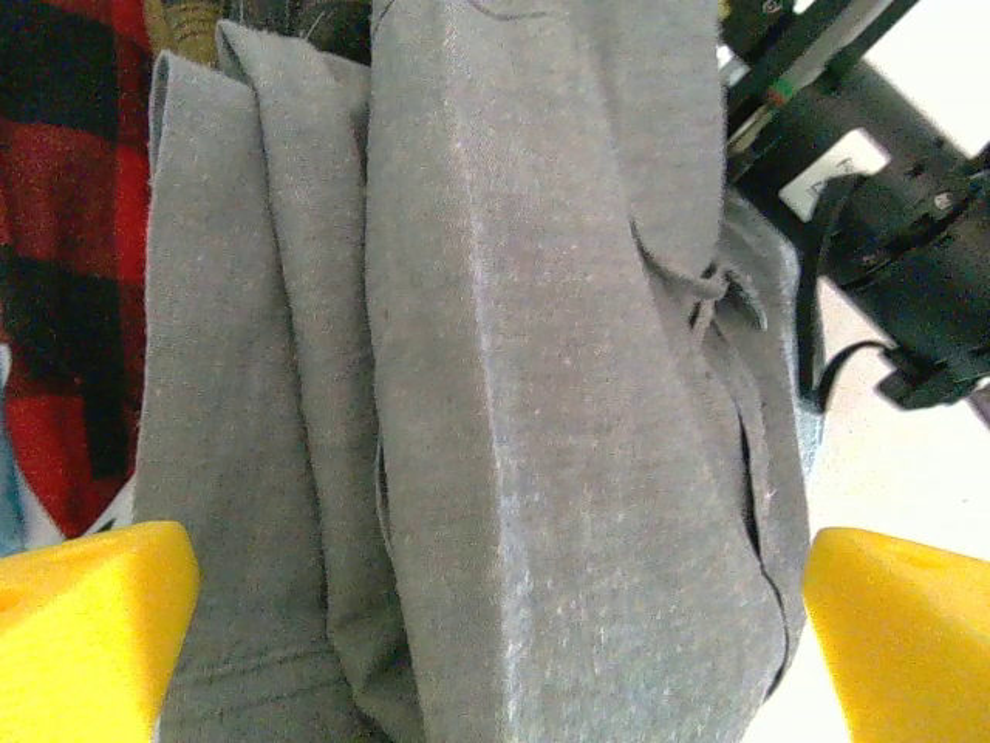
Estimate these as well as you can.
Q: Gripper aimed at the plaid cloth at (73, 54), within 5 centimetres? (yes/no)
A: No.
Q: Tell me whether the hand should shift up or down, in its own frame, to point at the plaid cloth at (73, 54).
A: Up.
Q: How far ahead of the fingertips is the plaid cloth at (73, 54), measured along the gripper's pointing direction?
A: 109 millimetres.
